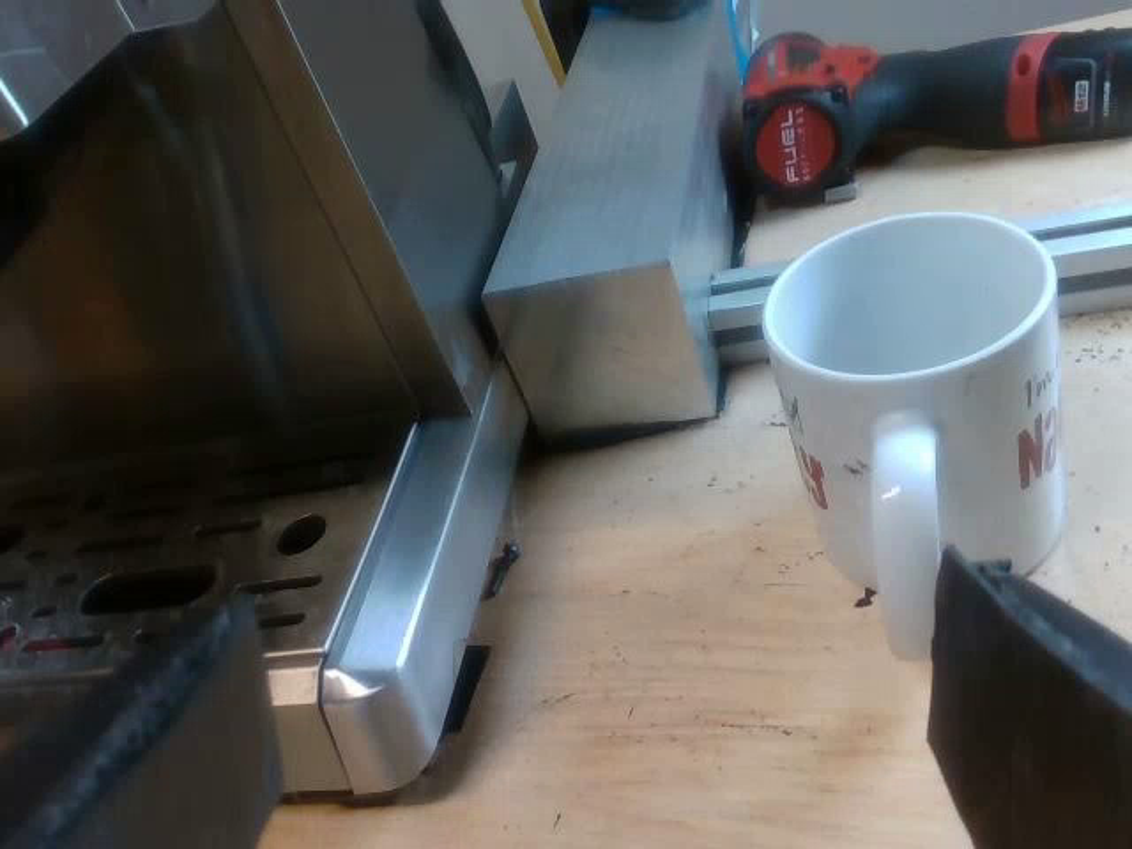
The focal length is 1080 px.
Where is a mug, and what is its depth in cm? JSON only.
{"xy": [910, 328], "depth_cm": 36.2}
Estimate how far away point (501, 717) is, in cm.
36.9
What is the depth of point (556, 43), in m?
0.657
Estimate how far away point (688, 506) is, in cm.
41.7
